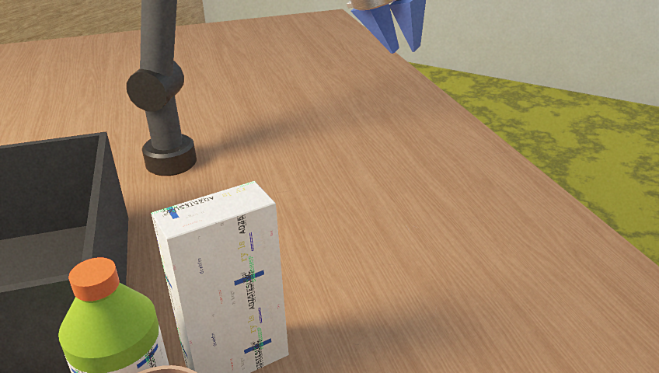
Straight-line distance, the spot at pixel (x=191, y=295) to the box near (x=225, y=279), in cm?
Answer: 2.8 cm.
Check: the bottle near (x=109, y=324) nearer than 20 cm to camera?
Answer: Nope.
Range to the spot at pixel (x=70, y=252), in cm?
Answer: 65.6 cm.
